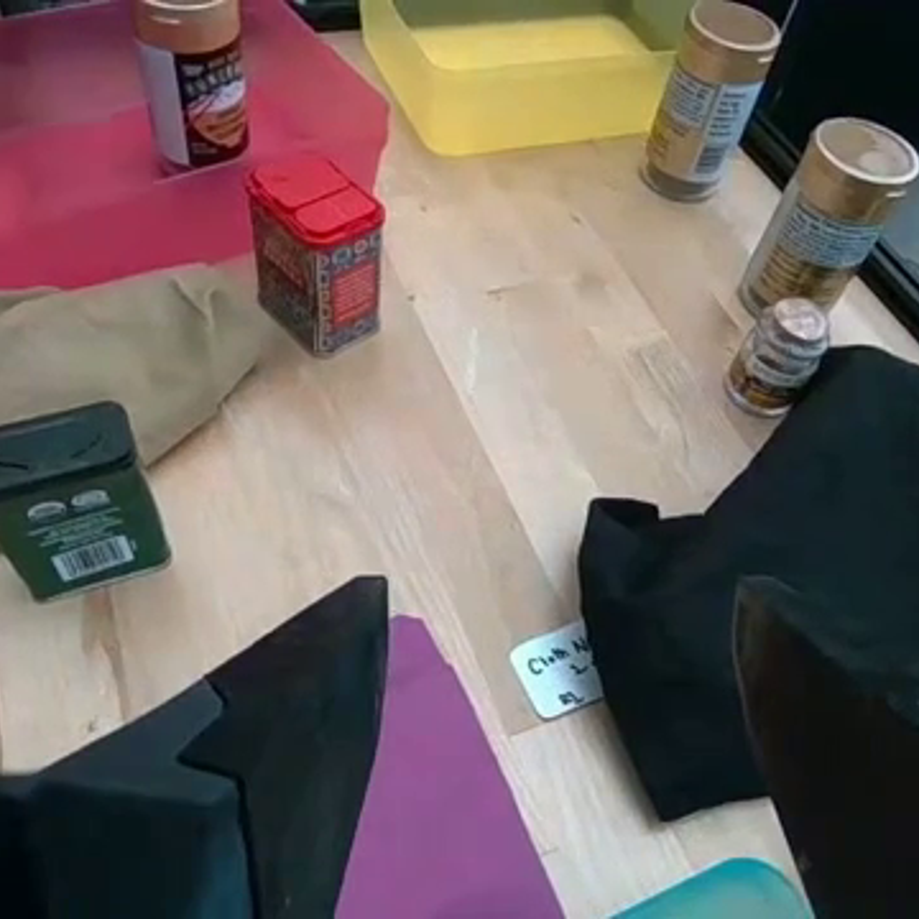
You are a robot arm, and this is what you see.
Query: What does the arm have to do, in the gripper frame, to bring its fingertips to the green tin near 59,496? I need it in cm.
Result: 16.6cm left, 6.2cm down, 18.3cm forward
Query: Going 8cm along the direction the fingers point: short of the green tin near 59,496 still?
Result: yep
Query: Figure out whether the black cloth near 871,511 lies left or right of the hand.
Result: right
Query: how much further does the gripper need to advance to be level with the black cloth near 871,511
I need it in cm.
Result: 26.0cm
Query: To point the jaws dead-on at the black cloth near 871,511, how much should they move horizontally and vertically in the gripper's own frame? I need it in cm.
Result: 17.1cm right, 10.2cm down
